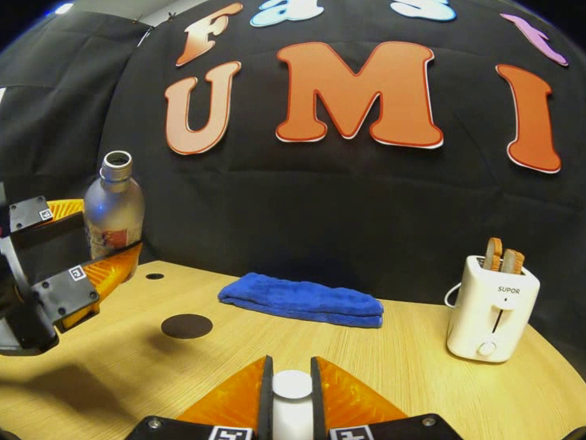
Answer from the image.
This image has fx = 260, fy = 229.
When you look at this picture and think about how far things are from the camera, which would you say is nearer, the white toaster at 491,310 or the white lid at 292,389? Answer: white lid
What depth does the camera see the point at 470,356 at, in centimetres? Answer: 27.5
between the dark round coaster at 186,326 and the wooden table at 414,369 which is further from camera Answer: dark round coaster
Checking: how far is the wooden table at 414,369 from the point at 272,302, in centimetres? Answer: 32.0
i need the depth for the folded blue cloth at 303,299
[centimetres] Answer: 52.3
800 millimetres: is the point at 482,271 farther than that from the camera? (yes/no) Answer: No.
